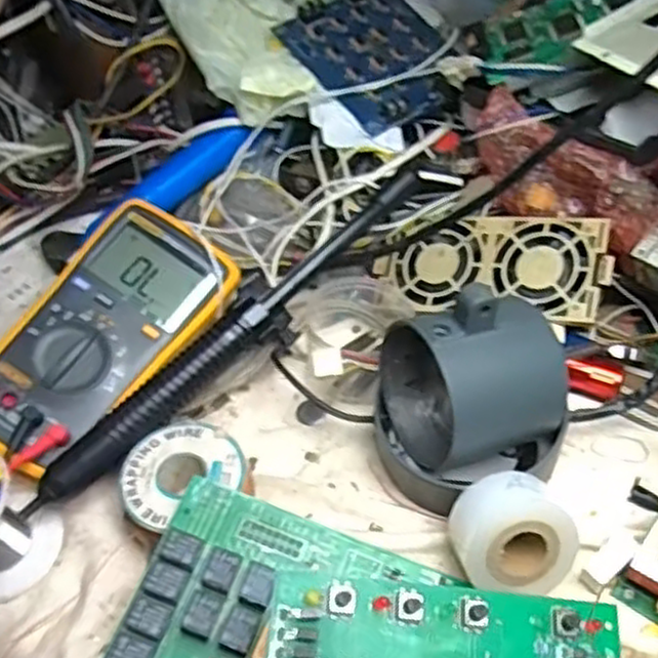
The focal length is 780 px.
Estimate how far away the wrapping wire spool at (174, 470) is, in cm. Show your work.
Edge pixels: (121, 505), (236, 441)
Actual span ≈ 7.4 cm
Apparent span = √((236 - 121)² + (505 - 441)²) = 132 px
Depth = focal length × actual span / apparent span = 780 × 7.4 / 132 = 43.7 cm
